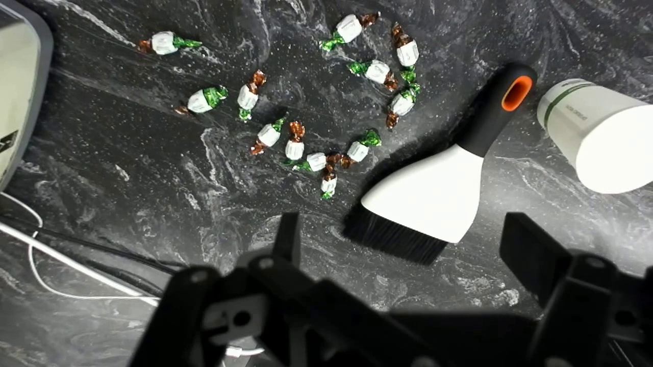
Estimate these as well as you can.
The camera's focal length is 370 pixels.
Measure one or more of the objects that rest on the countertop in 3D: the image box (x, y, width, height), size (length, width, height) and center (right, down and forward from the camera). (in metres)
1. wrapped candy: [138, 31, 65, 24], [0.063, 0.020, 0.015], [-0.158, -0.140, 0.371] m
2. wrapped candy: [386, 83, 34, 47], [0.051, 0.021, 0.015], [0.080, -0.087, 0.407] m
3. wrapped candy: [326, 129, 56, 40], [0.068, 0.023, 0.015], [0.033, -0.037, 0.440] m
4. wrapped candy: [321, 165, 16, 35], [0.049, 0.016, 0.019], [0.003, -0.001, 0.463] m
5. white hand brush: [345, 63, 192, 202], [0.274, 0.136, 0.033], [0.141, -0.014, 0.445] m

